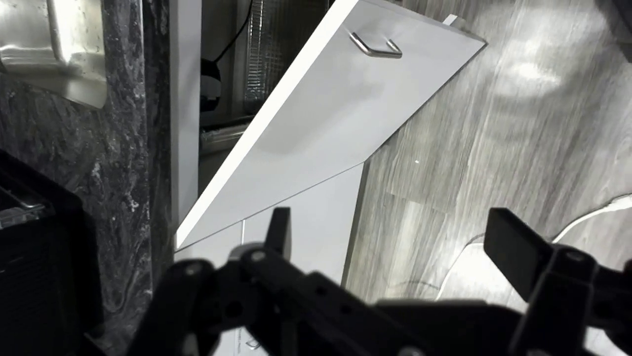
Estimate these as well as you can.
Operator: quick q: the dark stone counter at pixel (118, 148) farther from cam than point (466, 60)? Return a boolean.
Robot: False
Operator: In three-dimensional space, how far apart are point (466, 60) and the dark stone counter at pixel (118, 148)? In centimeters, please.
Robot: 83.0 cm
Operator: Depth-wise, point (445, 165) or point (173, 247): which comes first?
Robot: Point (173, 247)
